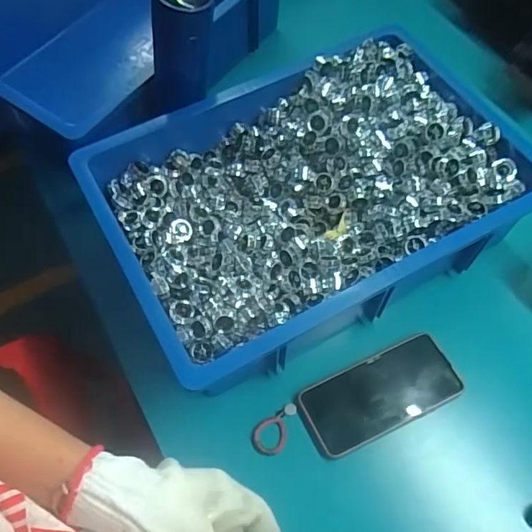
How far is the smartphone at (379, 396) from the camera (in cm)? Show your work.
Opposite edges: (307, 430), (448, 359)
True size parallel to the image plane: about 16.9 cm
Apparent size = sqrt((448 - 307)^2 + (430 - 359)^2) = 158 px
Focal length: about 490 px
Depth = focal length * true size / apparent size = 490 * 16.9 / 158 = 52.4 cm
